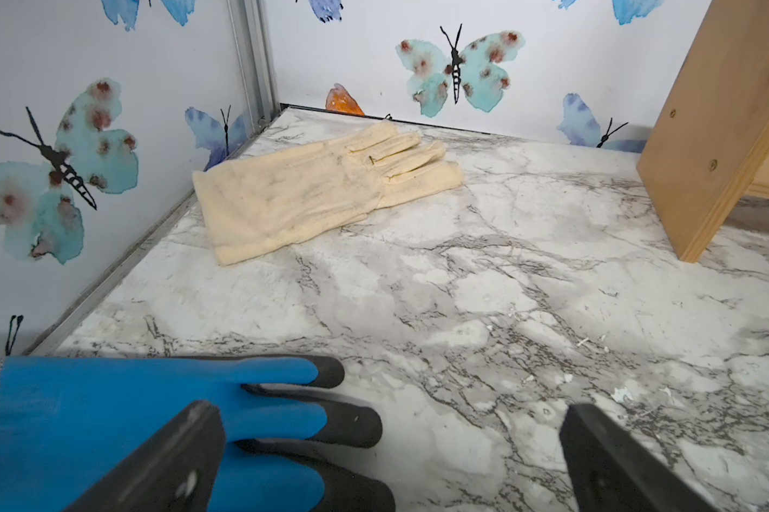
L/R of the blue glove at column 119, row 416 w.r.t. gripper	Left.
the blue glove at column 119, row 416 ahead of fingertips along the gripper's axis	0.049 metres.
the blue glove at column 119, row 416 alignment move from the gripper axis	Left: 0.126 metres, then down: 0.067 metres.
